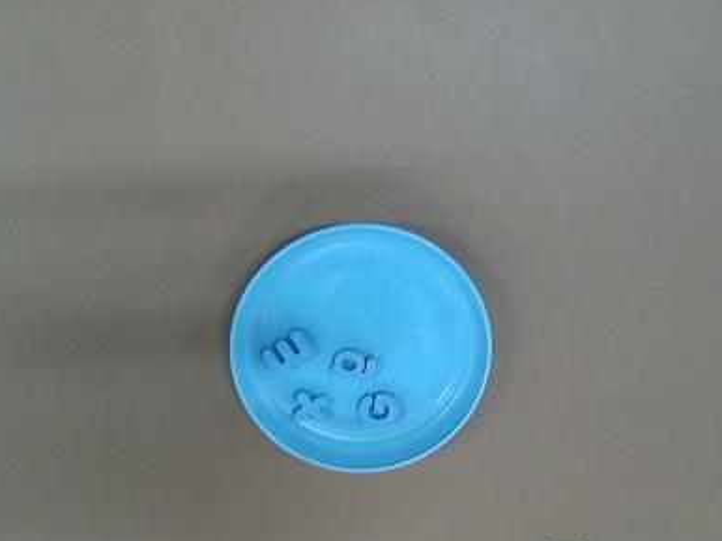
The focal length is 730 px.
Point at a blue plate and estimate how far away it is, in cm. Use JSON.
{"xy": [361, 332], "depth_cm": 56.5}
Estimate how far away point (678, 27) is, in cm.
51.8
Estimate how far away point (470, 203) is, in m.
0.545
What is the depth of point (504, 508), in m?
0.612
